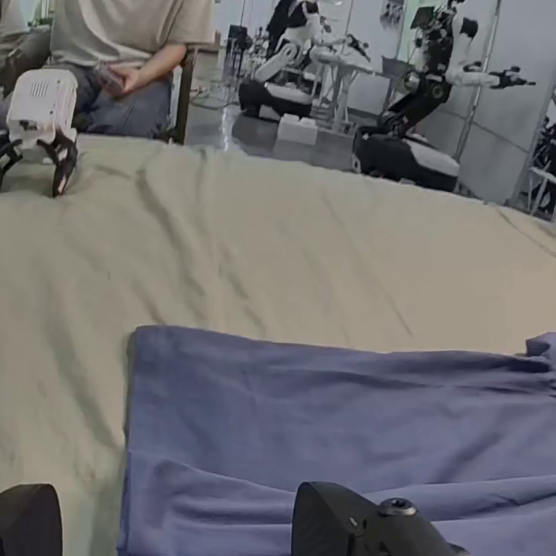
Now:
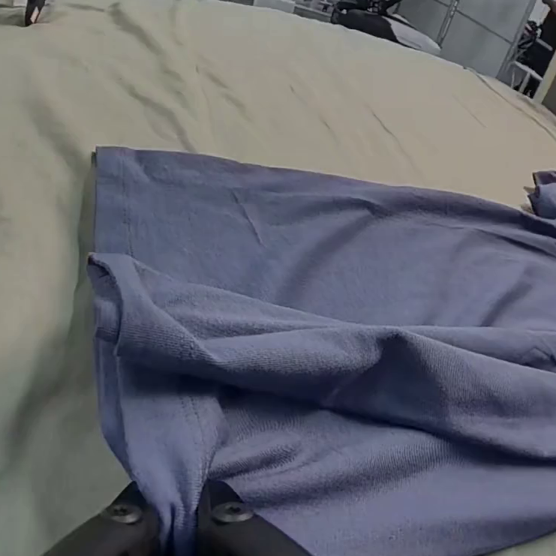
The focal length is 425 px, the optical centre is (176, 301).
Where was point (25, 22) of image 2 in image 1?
[53, 191]
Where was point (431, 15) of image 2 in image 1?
[449, 129]
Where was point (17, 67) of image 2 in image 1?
[40, 266]
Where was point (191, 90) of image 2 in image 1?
[210, 304]
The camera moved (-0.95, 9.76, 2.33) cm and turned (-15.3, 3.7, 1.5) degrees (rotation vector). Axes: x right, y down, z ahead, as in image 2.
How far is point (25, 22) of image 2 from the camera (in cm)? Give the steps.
Same point in image 1: (53, 191)
Lens distortion: too large to triangulate
Depth by eye ≈ 51.2 cm
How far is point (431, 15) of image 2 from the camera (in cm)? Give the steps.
Same point in image 1: (449, 129)
Lens distortion: too large to triangulate
Depth by eye ≈ 267.5 cm
